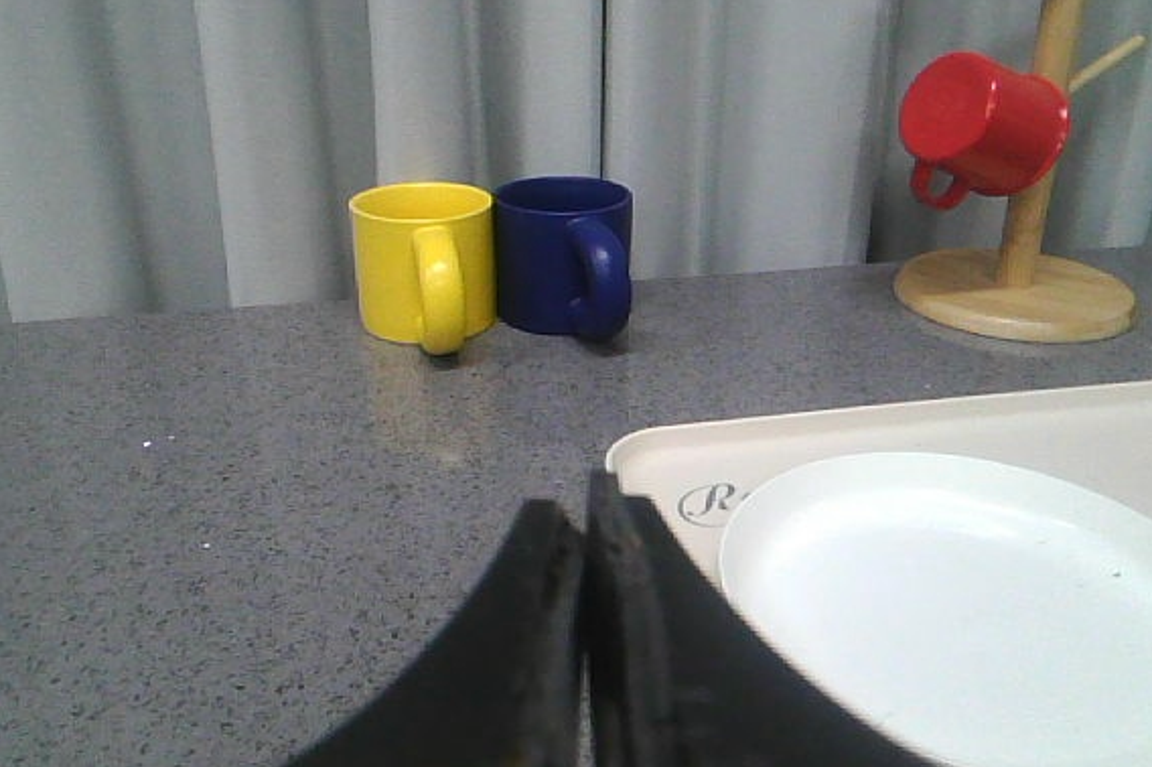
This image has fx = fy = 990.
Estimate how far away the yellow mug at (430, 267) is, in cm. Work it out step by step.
Actual size ~ 8.2 cm
Edge pixels: (357, 270), (491, 266)
Apparent size = sqrt((491 - 357)**2 + (270 - 266)**2) = 134 px
Distance = focal length * actual size / apparent size = 990 * 8.2 / 134 = 60.6 cm
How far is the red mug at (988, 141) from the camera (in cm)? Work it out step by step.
Actual size ~ 8.6 cm
Edge pixels: (971, 53), (999, 194)
Apparent size = sqrt((999 - 971)**2 + (194 - 53)**2) = 144 px
Distance = focal length * actual size / apparent size = 990 * 8.6 / 144 = 59.1 cm
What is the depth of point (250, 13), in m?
0.61
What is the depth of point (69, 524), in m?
0.44
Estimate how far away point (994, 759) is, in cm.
31.5
